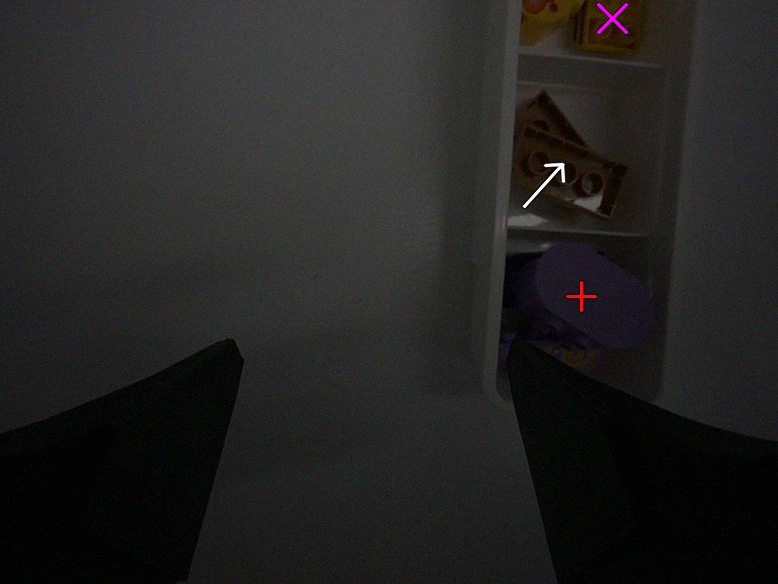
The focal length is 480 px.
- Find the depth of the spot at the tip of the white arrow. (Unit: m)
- about 0.260 m
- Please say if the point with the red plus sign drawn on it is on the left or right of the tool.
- right
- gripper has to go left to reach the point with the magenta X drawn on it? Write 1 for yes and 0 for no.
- 0
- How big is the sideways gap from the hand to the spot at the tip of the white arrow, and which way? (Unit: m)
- 0.100 m to the right
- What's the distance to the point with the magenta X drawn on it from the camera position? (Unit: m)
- about 0.262 m
